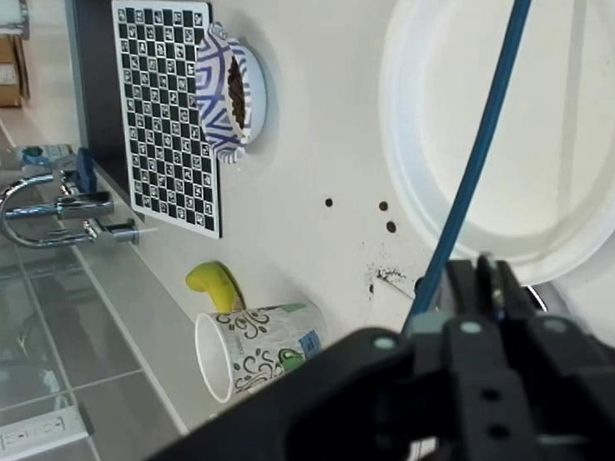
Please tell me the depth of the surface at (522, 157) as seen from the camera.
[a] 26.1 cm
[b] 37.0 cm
[b] 37.0 cm
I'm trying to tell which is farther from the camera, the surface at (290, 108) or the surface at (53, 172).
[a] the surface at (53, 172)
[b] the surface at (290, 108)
[a] the surface at (53, 172)
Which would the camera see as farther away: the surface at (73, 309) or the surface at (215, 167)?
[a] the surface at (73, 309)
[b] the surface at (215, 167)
[a] the surface at (73, 309)
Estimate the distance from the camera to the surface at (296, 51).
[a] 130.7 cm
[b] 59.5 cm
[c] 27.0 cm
[b] 59.5 cm
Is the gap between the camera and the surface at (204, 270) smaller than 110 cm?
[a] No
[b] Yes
[b] Yes
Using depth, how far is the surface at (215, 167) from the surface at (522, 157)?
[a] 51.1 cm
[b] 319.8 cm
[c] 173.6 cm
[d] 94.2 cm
[a] 51.1 cm
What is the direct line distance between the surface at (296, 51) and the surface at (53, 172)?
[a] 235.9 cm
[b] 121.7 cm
[b] 121.7 cm
